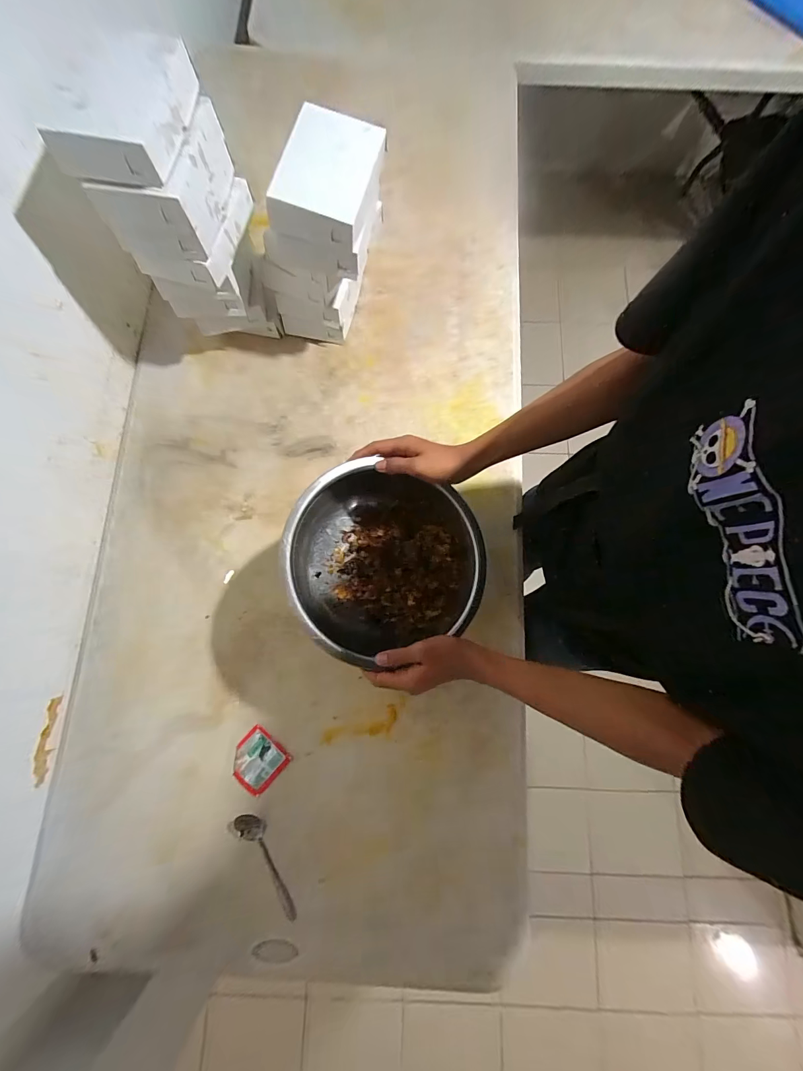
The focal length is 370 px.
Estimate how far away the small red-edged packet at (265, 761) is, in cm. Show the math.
Edges: (279, 742), (238, 783)
Physical size parallel to the image plane ≈ 9.3 cm
Size in pixels = √((279 − 238)² + (783 − 742)²) = 58 px
Depth = focal length × physical size ÷ size in pixels = 370 × 9.3 ÷ 58 = 59.3 cm
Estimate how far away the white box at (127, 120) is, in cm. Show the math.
Edges: (40, 112), (194, 111)
Physical size parallel to the image plane ≈ 18.1 cm
Size in pixels = √((194 − 40)² + (112 − 111)²) = 154 px
Depth = focal length × physical size ÷ size in pixels = 370 × 18.1 ÷ 154 = 43.5 cm
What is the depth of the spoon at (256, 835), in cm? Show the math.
Edges: (234, 819), (297, 917)
Physical size parallel to the image plane ≈ 17.6 cm
Size in pixels = √((297 − 234)² + (917 − 819)²) = 117 px
Depth = focal length × physical size ÷ size in pixels = 370 × 17.6 ÷ 117 = 55.7 cm
